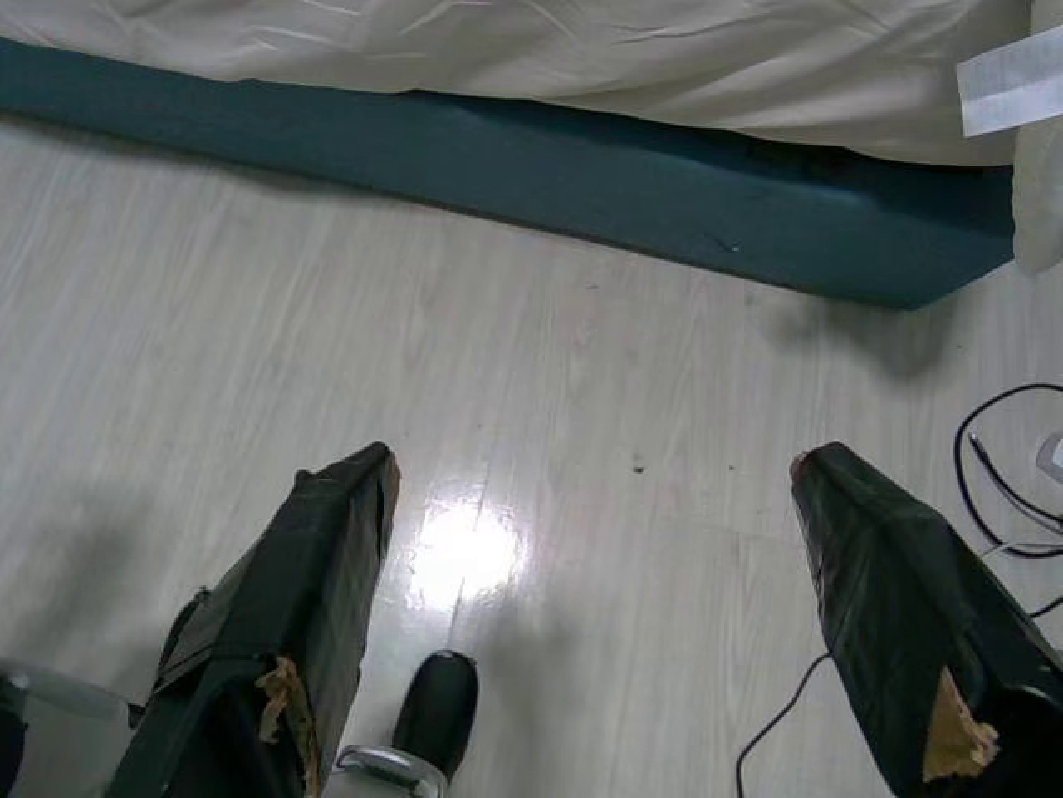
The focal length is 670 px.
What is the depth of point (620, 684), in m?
0.699
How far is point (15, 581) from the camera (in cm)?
68.6
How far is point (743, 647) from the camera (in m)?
0.717
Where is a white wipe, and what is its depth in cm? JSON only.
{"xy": [1009, 83], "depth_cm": 36.7}
